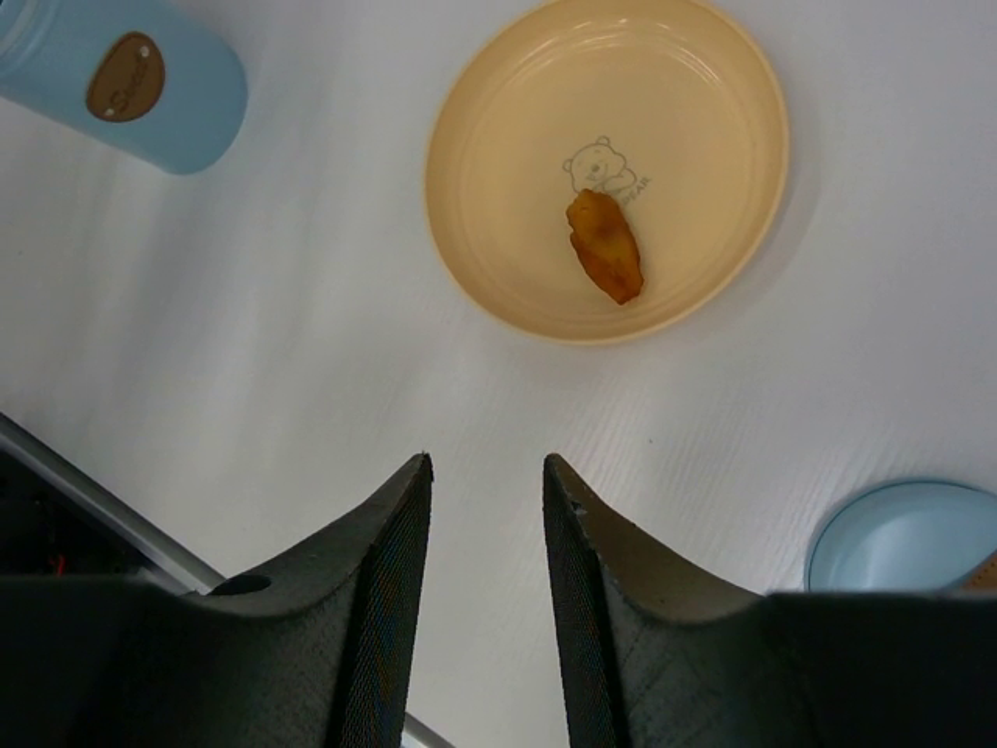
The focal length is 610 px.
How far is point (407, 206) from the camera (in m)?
0.39
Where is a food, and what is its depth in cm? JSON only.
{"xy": [603, 242], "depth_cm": 32.9}
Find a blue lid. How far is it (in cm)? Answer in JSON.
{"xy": [919, 536], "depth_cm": 27.7}
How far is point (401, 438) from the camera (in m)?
0.38
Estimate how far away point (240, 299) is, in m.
0.43
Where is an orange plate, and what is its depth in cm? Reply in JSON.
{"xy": [645, 102], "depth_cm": 34.0}
